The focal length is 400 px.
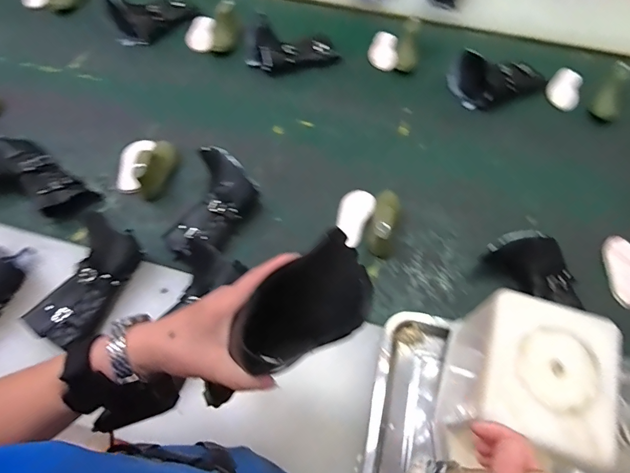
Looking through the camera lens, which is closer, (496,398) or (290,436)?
(496,398)

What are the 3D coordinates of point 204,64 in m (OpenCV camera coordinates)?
(-0.278, -0.431, 1.042)

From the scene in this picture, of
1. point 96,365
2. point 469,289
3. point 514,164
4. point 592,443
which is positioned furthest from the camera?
point 514,164

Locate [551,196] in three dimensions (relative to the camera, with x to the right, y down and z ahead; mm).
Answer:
(510, -84, 867)

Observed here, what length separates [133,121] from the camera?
104.5 cm

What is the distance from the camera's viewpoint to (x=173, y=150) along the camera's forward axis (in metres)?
0.833

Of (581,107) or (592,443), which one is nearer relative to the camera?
(592,443)

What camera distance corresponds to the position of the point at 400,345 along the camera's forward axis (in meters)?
0.571

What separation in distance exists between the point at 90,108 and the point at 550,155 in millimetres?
1101

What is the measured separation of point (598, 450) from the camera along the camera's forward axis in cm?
36.3

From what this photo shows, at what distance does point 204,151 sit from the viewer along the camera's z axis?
759 mm

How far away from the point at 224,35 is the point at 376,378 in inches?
35.12

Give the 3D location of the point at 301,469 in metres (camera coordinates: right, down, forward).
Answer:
(-0.017, 0.298, 0.504)

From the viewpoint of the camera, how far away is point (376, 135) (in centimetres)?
91.7

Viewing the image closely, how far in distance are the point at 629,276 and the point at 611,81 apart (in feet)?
1.634

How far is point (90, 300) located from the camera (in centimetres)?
59.5

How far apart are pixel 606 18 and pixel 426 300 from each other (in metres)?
0.972

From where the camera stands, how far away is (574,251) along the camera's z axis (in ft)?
2.653

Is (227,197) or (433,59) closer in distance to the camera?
(227,197)

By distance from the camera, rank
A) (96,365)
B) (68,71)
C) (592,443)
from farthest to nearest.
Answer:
(68,71) > (592,443) > (96,365)

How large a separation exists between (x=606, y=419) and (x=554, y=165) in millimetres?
663

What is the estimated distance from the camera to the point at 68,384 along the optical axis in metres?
0.306

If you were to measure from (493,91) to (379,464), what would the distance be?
783 mm
